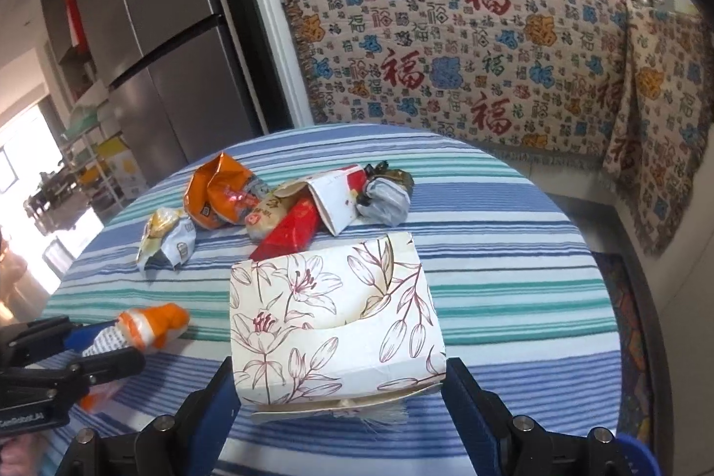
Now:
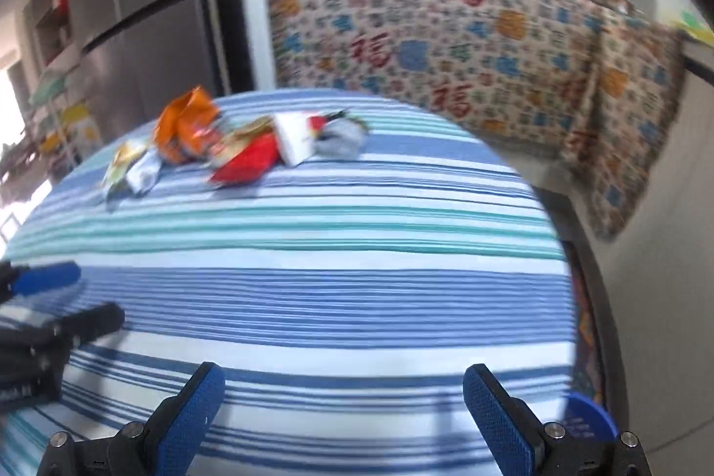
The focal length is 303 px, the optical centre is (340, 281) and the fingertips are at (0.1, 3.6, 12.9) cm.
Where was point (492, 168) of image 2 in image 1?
[546, 218]
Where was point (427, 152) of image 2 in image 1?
[476, 204]
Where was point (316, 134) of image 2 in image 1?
[357, 195]
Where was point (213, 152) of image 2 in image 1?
[249, 222]
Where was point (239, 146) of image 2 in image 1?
[276, 215]
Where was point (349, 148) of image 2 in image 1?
[394, 212]
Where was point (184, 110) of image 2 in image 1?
[213, 178]
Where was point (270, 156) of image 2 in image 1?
[310, 229]
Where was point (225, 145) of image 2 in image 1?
[262, 213]
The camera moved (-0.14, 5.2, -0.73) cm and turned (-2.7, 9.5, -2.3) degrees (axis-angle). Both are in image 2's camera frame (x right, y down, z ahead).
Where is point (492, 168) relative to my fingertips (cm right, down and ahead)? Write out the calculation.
Match in image 1: (546, 218)
Lens distortion: too large to triangulate
Estimated depth ≈ 26.7 cm
Right of the camera ≈ 15.6 cm
Down from the camera ≈ -11.5 cm
From the fingertips = (right, down, depth) - fingertips = (15.6, -11.5, 26.7) - (0.1, 3.6, 12.9) = (15.5, -15.1, 13.8) cm
Between the fingers? no
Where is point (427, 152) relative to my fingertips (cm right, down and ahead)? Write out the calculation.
Match in image 1: (476, 204)
Lens distortion: too large to triangulate
Estimated depth ≈ 28.3 cm
Right of the camera ≈ 8.9 cm
Down from the camera ≈ -13.3 cm
From the fingertips = (right, down, depth) - fingertips = (8.9, -13.3, 28.3) - (0.1, 3.6, 12.9) = (8.8, -16.9, 15.4) cm
Between the fingers? no
